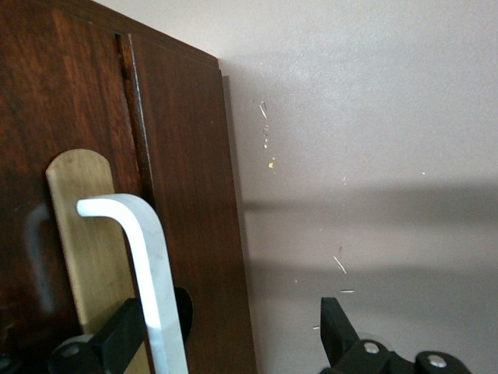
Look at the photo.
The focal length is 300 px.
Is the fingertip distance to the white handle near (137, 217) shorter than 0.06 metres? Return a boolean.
False
